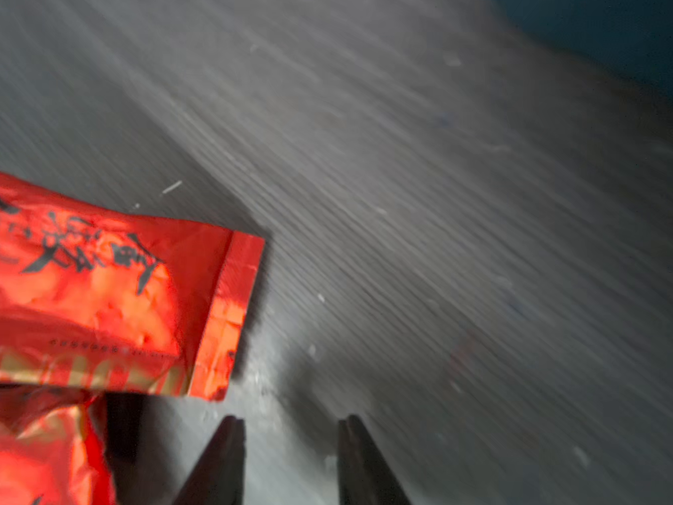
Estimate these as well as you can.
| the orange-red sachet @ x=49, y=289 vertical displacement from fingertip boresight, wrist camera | 3.8 cm up |
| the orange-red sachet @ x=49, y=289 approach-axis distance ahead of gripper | 0.9 cm |
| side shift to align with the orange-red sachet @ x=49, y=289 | 6.6 cm to the left |
